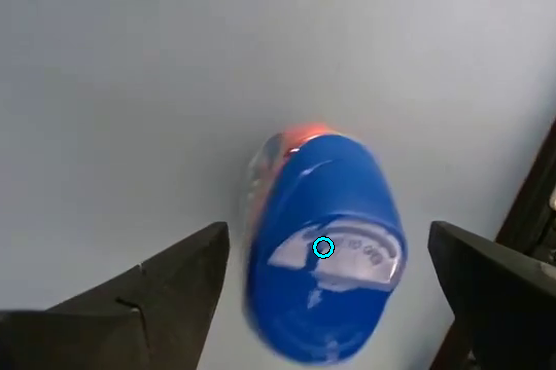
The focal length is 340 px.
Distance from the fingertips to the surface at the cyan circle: 2.7 cm.
